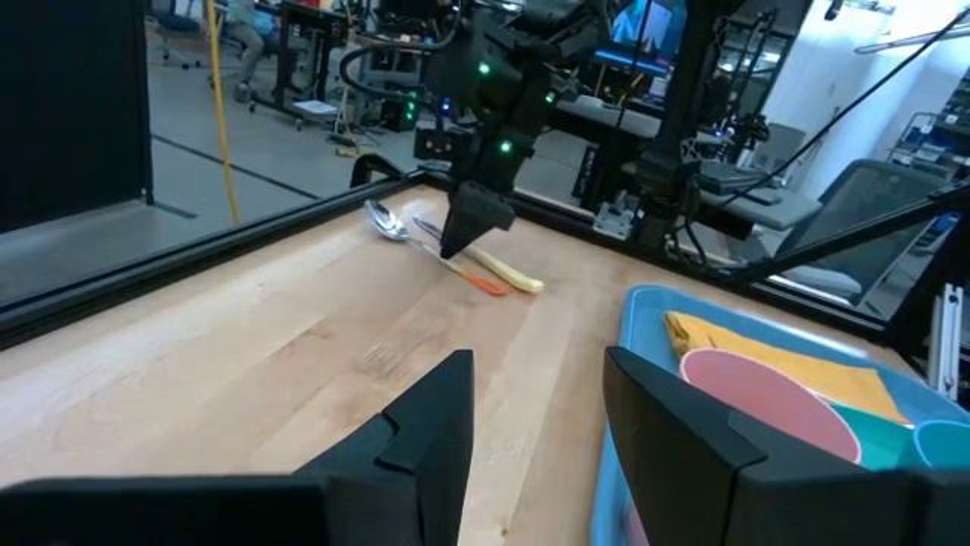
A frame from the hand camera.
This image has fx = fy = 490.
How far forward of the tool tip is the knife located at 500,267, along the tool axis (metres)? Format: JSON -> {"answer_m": 0.425}
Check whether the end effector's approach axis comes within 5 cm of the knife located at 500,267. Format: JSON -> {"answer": false}
